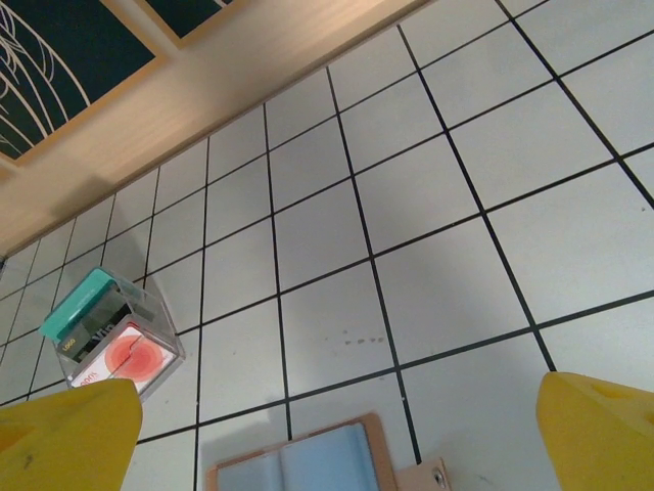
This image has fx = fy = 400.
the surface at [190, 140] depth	623 mm
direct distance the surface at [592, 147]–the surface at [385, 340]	215 mm
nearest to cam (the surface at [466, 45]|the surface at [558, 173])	the surface at [558, 173]
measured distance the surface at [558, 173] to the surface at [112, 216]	604 mm
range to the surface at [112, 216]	627 mm
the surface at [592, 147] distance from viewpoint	304 mm
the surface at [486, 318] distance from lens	287 mm
